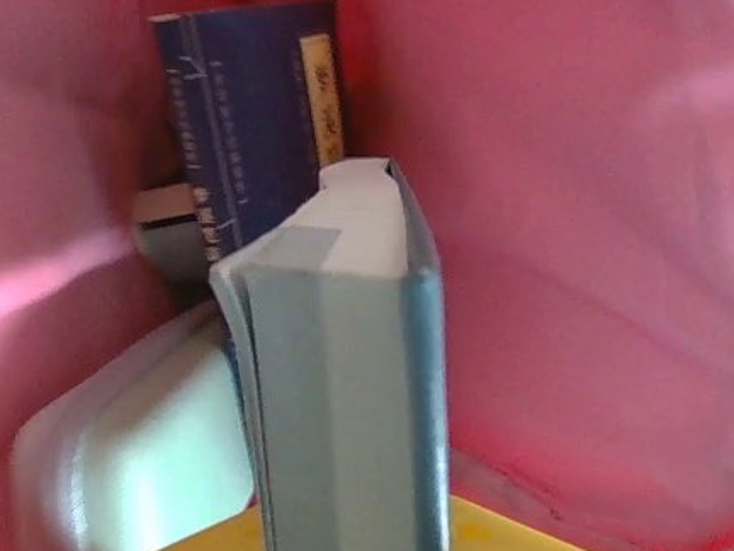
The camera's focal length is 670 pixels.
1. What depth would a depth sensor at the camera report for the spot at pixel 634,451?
22.0 cm
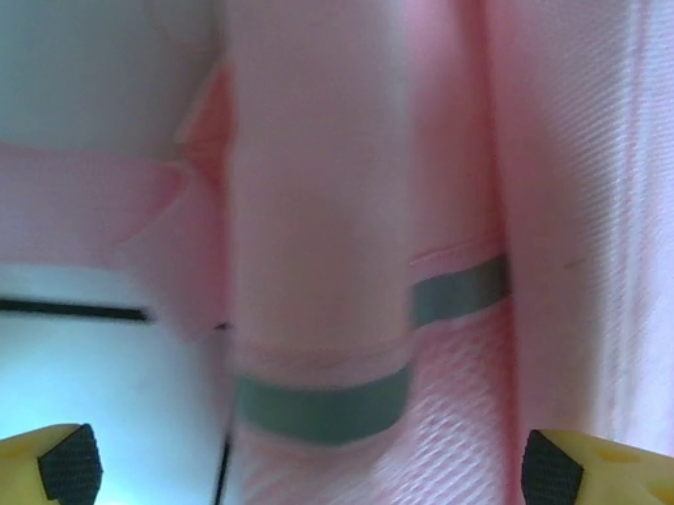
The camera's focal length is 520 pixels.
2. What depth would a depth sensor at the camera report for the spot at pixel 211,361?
14.8 cm
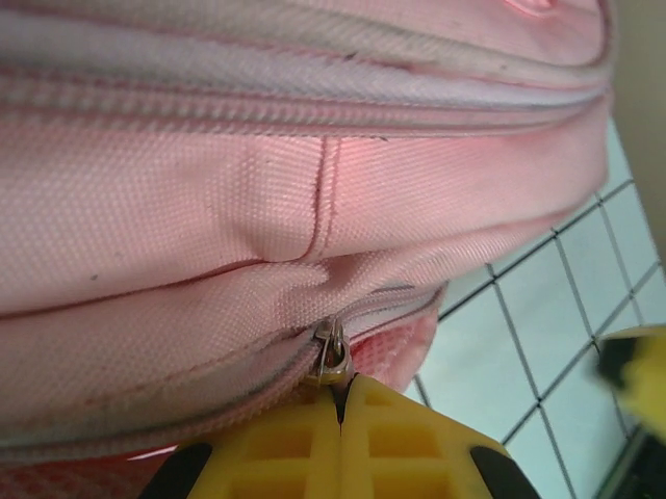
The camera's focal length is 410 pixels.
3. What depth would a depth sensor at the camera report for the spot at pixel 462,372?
26.6 cm
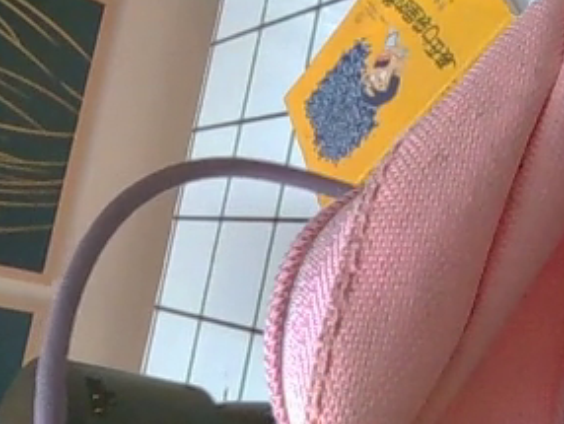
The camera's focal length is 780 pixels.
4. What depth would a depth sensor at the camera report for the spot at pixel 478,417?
10.5 cm
